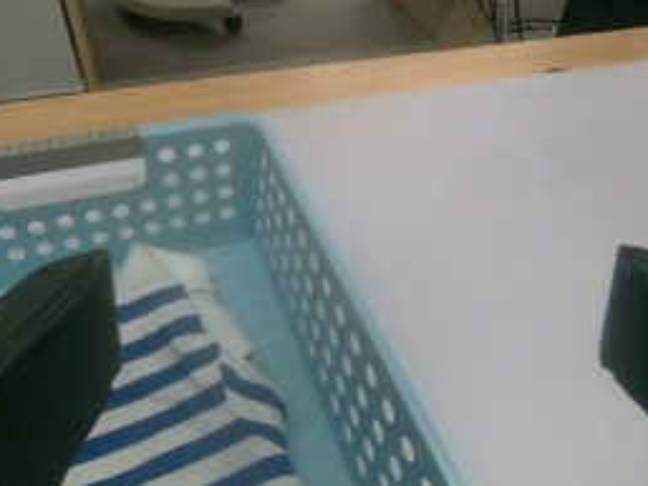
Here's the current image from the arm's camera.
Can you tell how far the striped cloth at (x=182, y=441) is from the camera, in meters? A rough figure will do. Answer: 0.23 meters.
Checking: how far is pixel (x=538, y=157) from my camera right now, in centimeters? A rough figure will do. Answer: 43 centimeters.
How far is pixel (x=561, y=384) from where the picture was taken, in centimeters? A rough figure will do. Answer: 29 centimeters.
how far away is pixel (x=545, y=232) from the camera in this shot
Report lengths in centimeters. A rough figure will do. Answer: 37 centimeters.
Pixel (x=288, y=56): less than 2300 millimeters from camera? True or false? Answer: True.
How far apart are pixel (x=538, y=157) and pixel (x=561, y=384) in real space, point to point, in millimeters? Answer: 199 millimeters.
